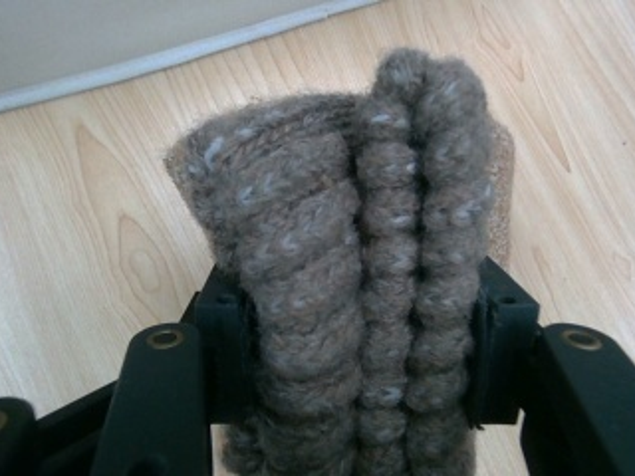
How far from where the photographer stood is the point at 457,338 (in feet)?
0.26

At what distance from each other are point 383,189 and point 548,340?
0.121ft

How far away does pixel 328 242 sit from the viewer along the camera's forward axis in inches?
2.98

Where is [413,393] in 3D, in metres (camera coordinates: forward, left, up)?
(0.082, -0.018, -0.030)

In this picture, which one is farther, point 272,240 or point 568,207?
point 568,207

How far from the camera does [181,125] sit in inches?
9.62

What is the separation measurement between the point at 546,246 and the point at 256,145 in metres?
0.26

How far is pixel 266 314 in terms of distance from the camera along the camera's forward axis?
0.242 feet

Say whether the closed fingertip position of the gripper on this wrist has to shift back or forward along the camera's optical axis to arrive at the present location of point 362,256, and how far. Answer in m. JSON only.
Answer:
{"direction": "back", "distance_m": 0.032}

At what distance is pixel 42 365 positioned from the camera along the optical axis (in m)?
0.21

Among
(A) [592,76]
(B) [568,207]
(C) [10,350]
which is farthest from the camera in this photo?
(A) [592,76]

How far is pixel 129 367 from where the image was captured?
62mm

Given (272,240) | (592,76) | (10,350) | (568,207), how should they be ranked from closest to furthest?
(272,240), (10,350), (568,207), (592,76)

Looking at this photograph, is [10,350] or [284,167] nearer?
[284,167]

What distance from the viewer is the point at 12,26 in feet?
0.60

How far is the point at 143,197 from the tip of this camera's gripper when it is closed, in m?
0.16

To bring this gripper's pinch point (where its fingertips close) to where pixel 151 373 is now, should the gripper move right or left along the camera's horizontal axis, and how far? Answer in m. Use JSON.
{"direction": "left", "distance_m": 0.031}

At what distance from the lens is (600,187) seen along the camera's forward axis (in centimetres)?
29.8

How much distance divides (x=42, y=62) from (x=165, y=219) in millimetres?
97

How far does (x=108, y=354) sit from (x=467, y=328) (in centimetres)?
19.6

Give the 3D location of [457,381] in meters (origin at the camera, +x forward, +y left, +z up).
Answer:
(0.081, -0.026, -0.027)

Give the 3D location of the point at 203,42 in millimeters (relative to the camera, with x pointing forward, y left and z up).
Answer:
(246, 66, 113)

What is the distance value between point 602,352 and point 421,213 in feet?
0.12

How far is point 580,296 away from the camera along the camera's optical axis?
0.921 ft

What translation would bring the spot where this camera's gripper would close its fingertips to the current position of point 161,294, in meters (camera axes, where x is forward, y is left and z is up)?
(0.115, 0.090, -0.022)

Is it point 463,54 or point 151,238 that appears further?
point 463,54
